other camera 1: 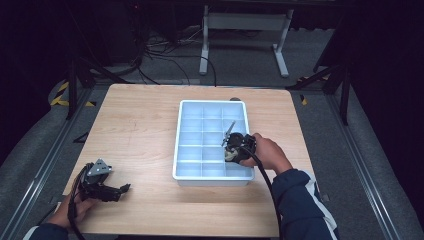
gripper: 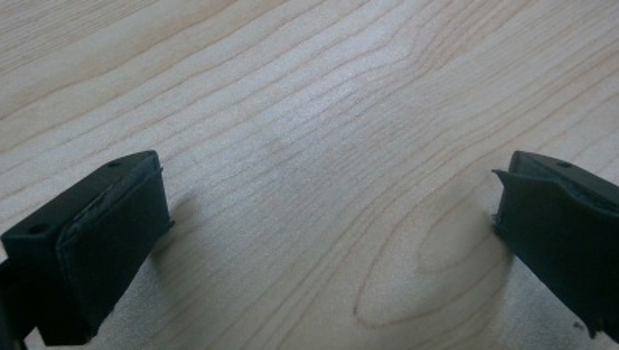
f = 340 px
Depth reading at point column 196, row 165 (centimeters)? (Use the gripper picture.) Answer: 10.1 cm
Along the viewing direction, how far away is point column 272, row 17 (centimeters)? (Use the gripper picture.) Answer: 12.2 cm
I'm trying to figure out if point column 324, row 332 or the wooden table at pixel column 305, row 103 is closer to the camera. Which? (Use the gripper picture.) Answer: Point column 324, row 332
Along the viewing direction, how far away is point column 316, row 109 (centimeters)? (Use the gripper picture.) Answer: 10.8 cm
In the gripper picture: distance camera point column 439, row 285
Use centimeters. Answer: 8.9 cm
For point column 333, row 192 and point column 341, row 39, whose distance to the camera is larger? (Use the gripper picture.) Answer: Point column 341, row 39
